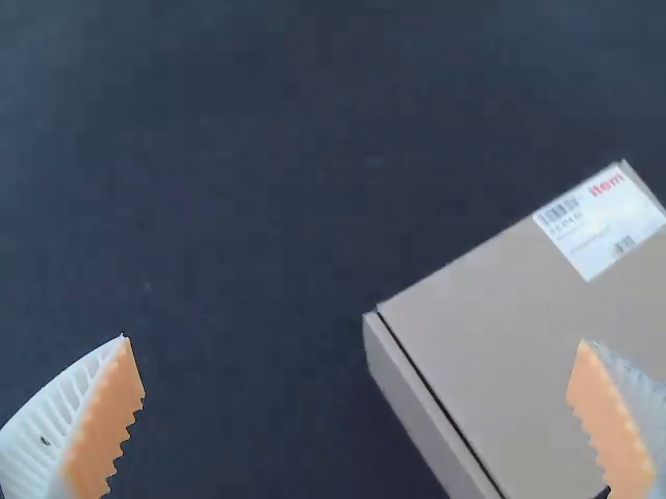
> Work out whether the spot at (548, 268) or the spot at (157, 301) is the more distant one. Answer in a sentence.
The spot at (157, 301) is further away.
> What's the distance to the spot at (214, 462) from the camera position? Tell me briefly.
12.5 inches from the camera.
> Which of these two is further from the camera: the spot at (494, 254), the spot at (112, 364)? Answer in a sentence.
That's the spot at (494, 254).
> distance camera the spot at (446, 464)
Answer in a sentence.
It's roughly 10.1 inches from the lens.
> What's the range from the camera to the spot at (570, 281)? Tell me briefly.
Close to 10.4 inches.
